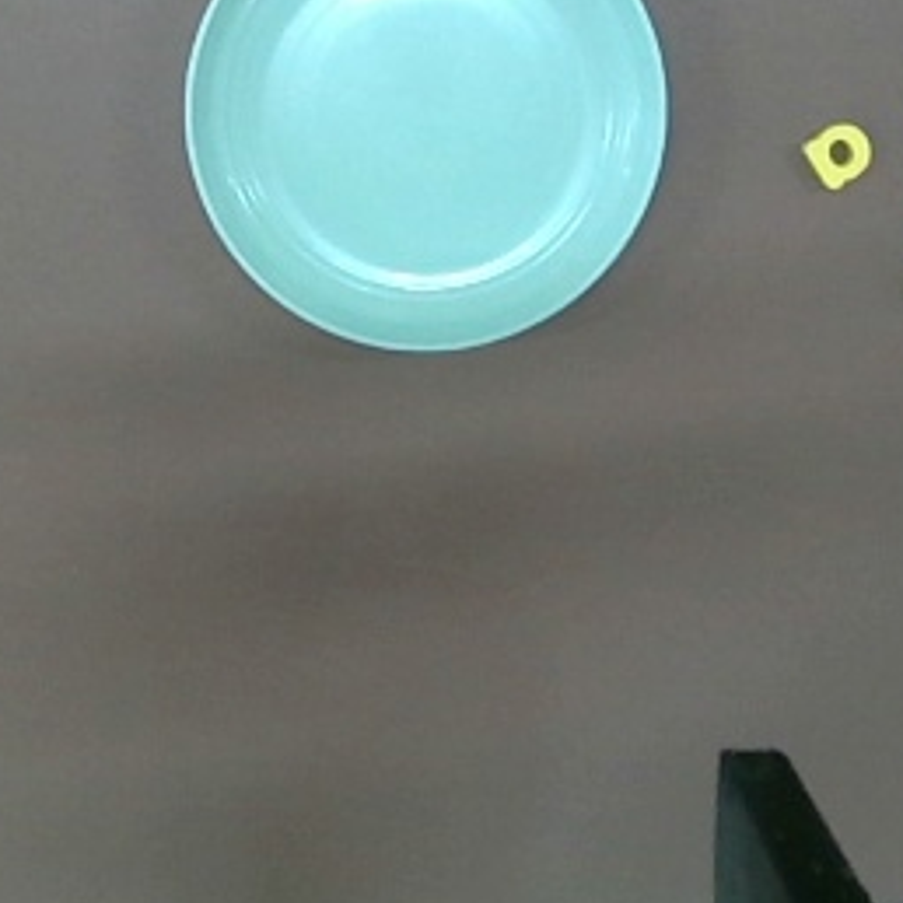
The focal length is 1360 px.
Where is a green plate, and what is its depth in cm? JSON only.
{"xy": [421, 85], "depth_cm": 57.3}
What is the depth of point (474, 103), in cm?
57.4
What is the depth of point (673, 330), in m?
0.600
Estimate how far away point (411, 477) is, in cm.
61.2
